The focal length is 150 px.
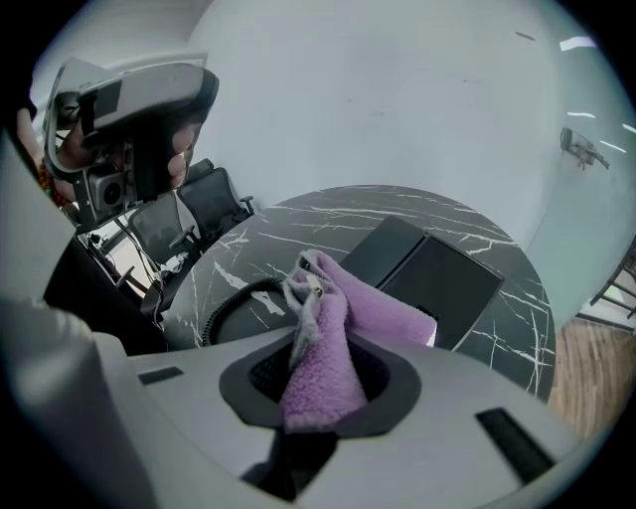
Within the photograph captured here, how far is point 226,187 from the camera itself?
1264mm

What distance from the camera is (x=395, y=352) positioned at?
6.2 centimetres

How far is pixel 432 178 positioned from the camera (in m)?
0.51

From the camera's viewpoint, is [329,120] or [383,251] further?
[329,120]

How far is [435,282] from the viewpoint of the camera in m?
0.09

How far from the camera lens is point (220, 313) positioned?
0.20m

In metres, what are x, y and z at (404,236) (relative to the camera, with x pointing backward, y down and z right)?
(-0.126, -0.015, 0.075)

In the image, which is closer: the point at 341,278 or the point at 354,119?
the point at 341,278

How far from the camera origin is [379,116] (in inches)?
18.78

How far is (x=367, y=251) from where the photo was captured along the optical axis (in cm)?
13.8

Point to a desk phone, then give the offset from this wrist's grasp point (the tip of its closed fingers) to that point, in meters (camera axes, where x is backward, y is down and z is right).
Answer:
(428, 268), offset (0.005, -0.040, 0.089)

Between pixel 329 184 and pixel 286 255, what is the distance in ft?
2.10

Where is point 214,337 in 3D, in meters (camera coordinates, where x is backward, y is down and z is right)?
(-0.174, 0.125, -0.157)

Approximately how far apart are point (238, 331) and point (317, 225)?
11.01 inches

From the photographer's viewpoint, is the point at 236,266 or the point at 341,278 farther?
the point at 236,266

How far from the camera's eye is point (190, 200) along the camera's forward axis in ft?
3.54

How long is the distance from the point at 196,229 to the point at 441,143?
182.6 cm

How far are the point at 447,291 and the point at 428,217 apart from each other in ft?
0.98
